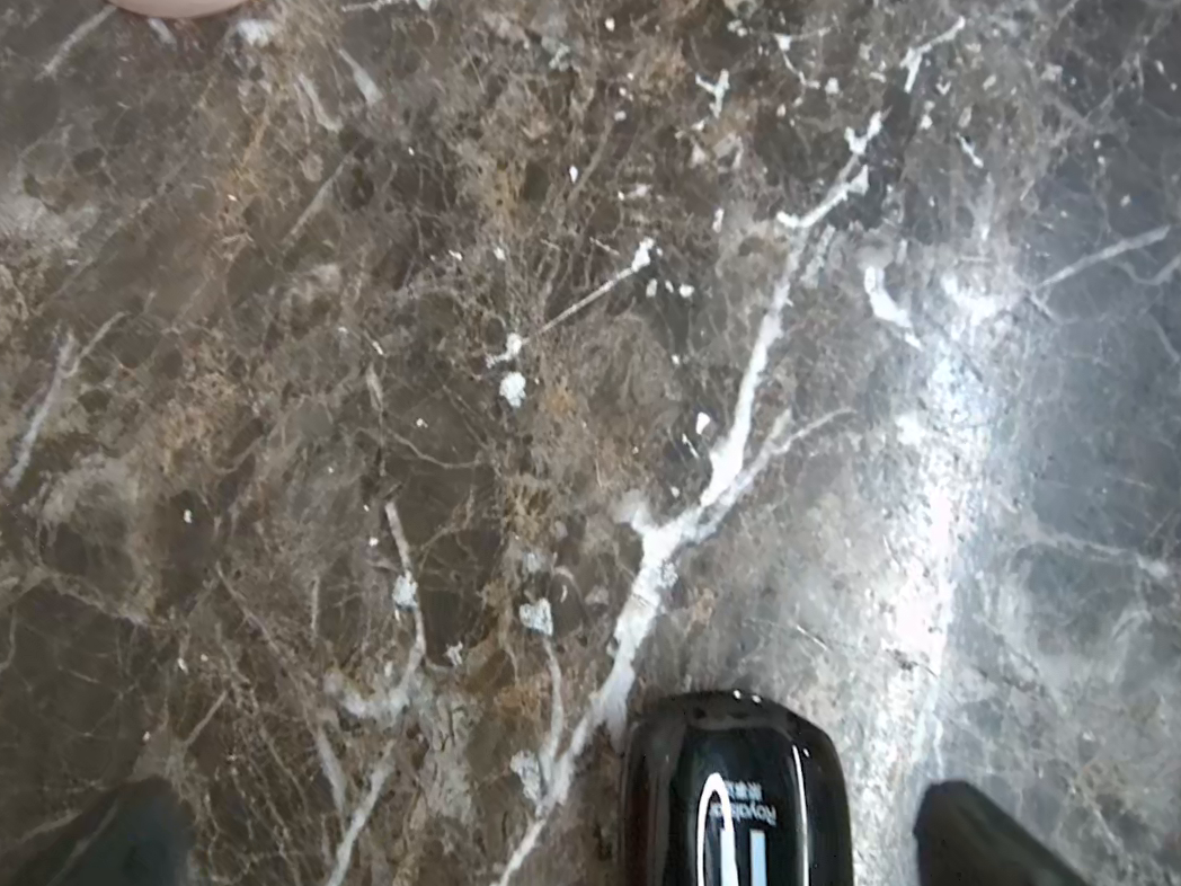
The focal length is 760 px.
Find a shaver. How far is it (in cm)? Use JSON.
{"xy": [739, 869], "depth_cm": 17.3}
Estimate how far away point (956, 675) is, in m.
0.209
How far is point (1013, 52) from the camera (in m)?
0.244
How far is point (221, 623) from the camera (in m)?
0.223
